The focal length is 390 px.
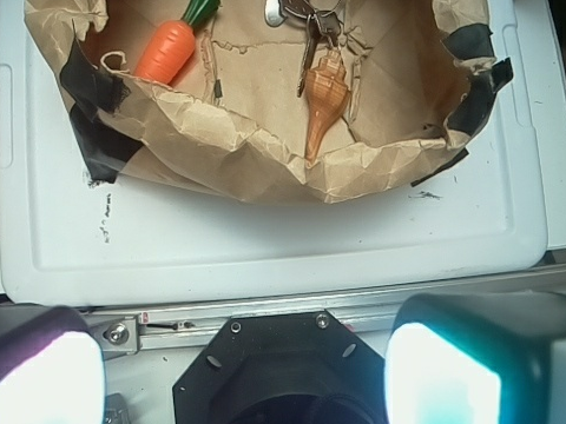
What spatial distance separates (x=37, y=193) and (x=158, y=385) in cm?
17.1

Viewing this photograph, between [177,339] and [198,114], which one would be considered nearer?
[198,114]

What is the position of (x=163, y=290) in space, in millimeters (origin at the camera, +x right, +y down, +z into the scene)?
(-85, 57, 274)

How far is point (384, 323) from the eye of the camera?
29.5 centimetres

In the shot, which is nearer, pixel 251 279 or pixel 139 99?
pixel 139 99

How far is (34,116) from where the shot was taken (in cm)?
26.9

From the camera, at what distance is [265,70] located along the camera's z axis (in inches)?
11.46

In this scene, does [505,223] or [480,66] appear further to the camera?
[505,223]

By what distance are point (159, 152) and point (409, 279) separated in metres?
0.204

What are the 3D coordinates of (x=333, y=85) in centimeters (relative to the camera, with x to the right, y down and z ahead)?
(3.6, -8.8, 27.3)

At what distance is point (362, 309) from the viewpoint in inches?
11.52

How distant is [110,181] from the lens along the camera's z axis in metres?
0.273

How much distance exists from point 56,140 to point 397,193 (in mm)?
259

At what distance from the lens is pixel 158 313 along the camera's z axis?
27.8cm

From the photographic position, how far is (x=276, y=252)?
0.284 meters

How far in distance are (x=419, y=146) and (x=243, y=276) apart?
0.500 ft

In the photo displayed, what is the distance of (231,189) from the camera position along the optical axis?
0.195 metres

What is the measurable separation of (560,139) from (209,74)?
27.9 cm

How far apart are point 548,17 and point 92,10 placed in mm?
345

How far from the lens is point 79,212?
27.0 cm

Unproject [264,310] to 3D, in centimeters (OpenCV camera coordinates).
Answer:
(-1.3, 7.1, 28.6)
